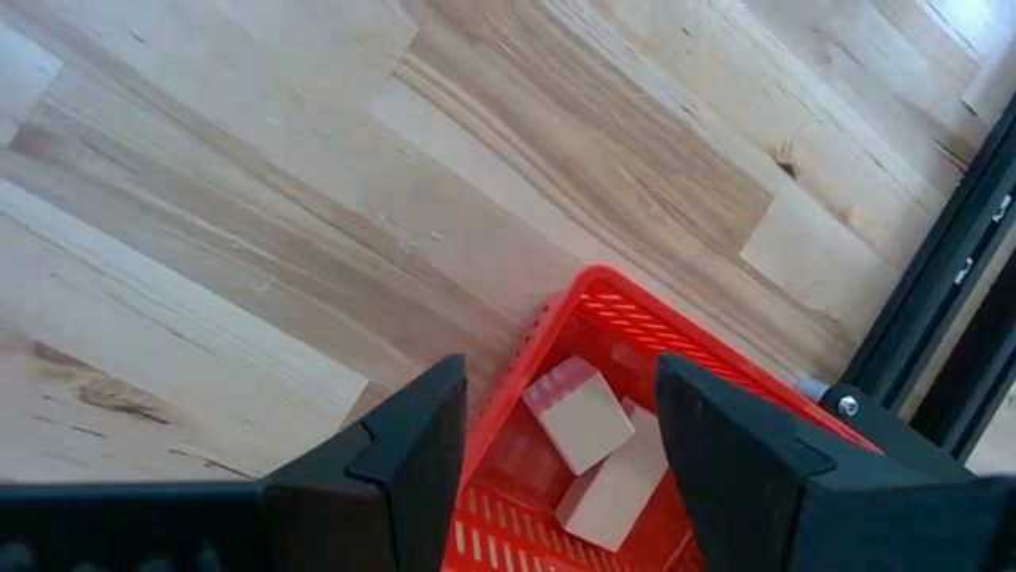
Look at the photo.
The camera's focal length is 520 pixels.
Estimate the plain wood cube at 569,398's real width, not how big it looks in the image. Give it in cm. Roughly is fine. -> 3 centimeters
Distance of the plain wood cube at 569,398 from the lens? Give it in cm. Roughly is fine. -> 19 centimeters
